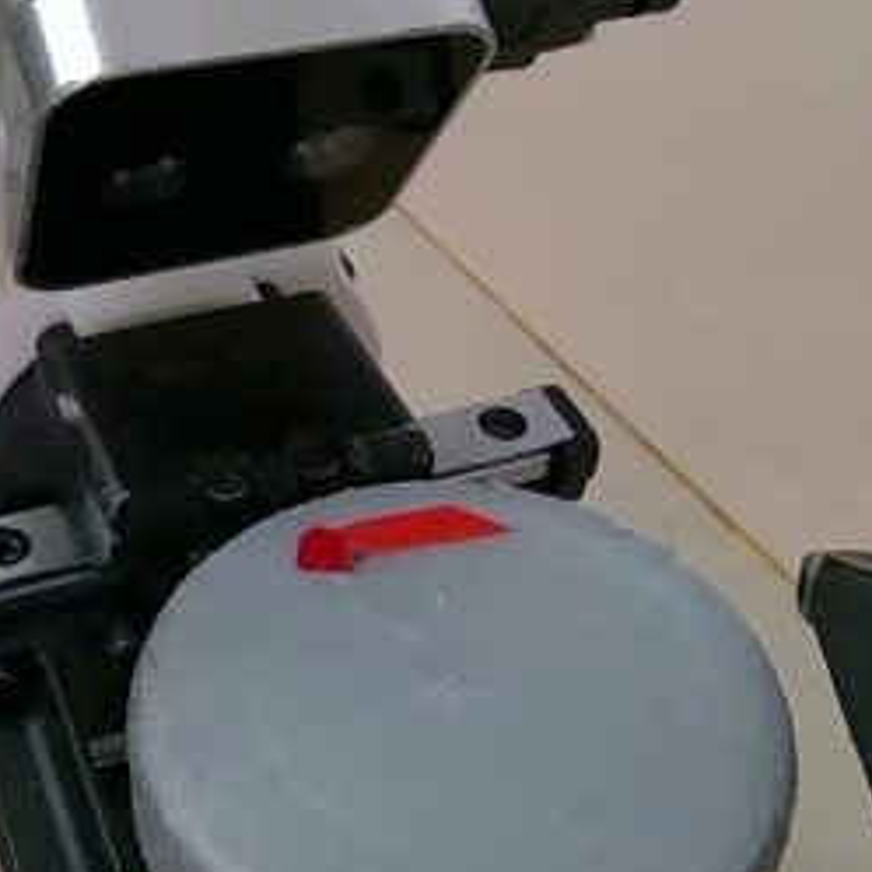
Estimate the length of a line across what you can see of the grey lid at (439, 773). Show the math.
Real span ≈ 4.5 cm
Endpoints: (138, 773), (793, 773)
Apparent span = 793 - 138 = 655 px
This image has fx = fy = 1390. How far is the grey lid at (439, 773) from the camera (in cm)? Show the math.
Depth = focal length × real span / apparent span = 1390 × 4.5 / 655 = 9.5 cm
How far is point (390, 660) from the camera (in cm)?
10.2
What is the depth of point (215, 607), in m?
0.108
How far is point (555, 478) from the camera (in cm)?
15.9
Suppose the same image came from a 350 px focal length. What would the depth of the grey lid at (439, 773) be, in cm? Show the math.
Depth = focal length × real span / apparent span = 350 × 4.5 / 655 = 2.4 cm
